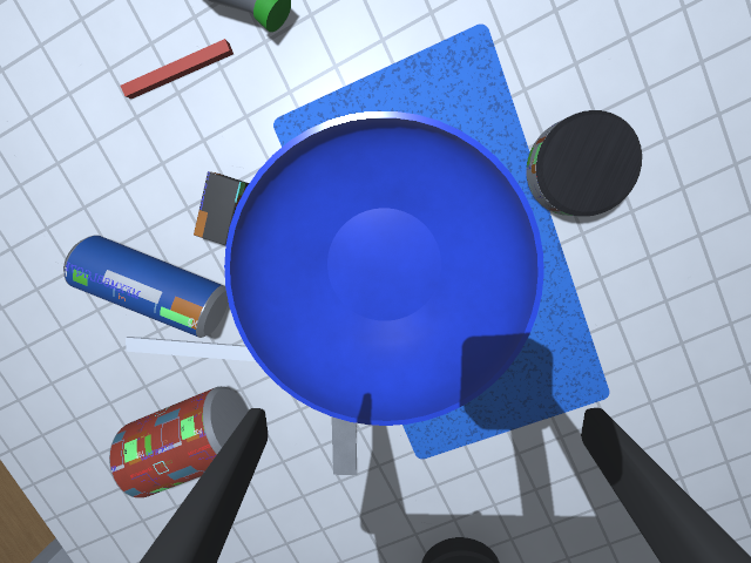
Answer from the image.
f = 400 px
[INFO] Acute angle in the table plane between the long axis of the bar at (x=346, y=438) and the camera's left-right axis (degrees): 90
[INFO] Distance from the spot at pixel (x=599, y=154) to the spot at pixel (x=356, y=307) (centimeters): 24.9
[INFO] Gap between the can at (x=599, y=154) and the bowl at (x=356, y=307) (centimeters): 3.7
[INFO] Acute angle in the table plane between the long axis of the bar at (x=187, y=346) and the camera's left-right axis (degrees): 3
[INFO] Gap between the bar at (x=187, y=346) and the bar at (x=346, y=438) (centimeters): 6.2
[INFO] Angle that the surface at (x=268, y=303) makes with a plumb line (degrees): 39
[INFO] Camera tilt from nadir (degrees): 11
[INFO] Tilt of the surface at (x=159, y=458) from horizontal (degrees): 11
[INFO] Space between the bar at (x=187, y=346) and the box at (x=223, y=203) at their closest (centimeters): 10.5
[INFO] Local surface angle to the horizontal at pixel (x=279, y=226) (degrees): 42
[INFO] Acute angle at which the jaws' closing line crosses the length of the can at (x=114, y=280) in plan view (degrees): 23
